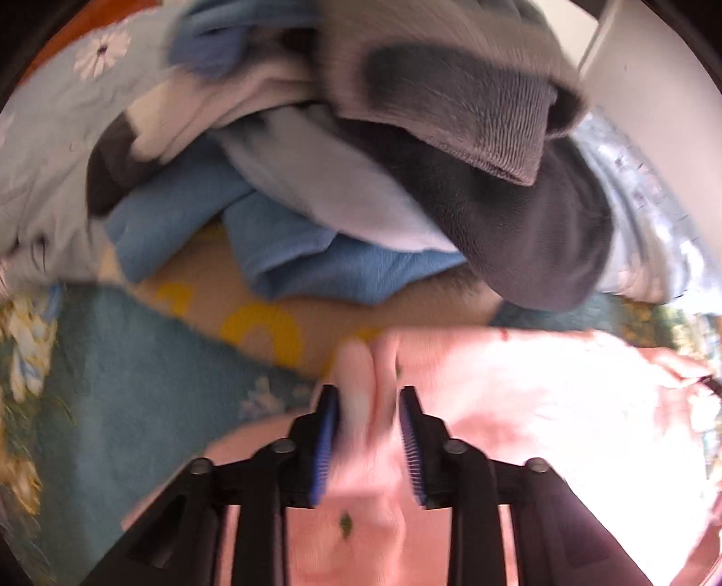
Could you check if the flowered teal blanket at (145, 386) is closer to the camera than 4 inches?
No.
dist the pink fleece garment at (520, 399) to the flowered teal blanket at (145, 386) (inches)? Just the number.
10.9
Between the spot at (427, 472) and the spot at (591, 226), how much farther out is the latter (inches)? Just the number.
3.1
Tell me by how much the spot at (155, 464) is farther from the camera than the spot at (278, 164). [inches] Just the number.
0.8
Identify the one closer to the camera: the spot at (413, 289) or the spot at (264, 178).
spot at (264, 178)
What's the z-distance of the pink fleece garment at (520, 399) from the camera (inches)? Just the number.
6.1
